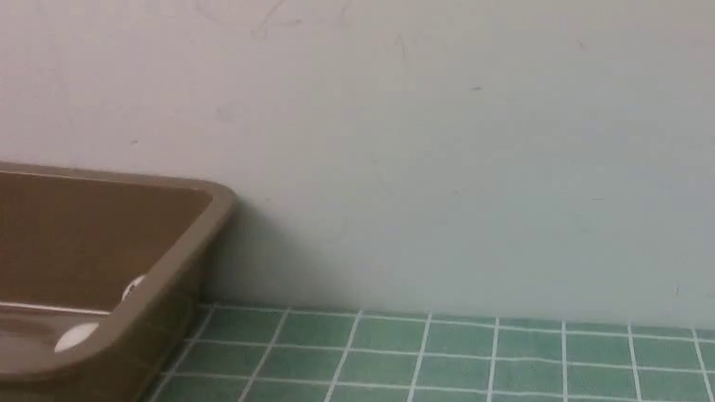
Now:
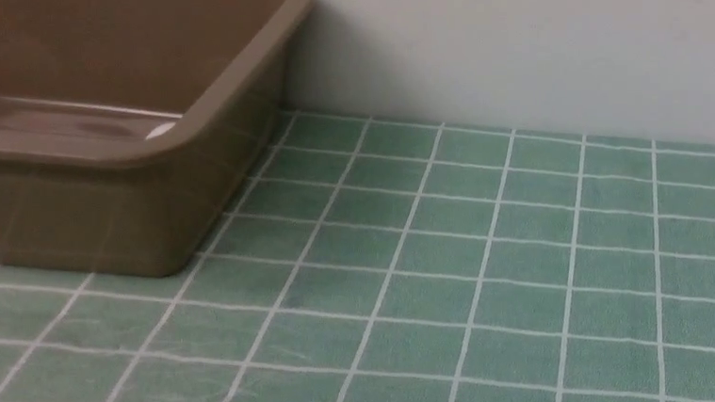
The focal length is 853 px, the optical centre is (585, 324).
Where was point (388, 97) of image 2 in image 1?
[307, 288]
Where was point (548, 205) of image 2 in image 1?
[461, 389]
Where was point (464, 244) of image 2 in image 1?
out of view
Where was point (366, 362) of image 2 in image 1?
out of view
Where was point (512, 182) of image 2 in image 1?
[427, 367]
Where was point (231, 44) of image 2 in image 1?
[152, 244]
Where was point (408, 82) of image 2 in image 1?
[326, 274]
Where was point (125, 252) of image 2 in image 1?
out of view
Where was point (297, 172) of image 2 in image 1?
[212, 365]
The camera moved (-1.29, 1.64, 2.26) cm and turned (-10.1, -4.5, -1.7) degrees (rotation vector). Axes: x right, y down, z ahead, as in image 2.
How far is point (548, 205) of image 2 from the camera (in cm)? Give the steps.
Match in image 1: (461, 389)
Lens distortion: small
Without the rotation = (461, 389) rotated by (10.1, 4.5, 1.7) degrees = (529, 236)
Parallax in y = 236 - 205 = 31 px
Pixels from centre = 236 - 324 = -88 px
Depth = (focal length * move down - pixels from centre * move ahead) / parallax = (853 * 1.64 - (-88) * 2.26) / 31 = (1398.92 - (-198.88)) / 31 = 1597.8 / 31 = 51.5 cm
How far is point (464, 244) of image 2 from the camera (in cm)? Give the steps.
Match in image 1: out of view, so can't triangulate
Depth by eye ~ 47.2 cm
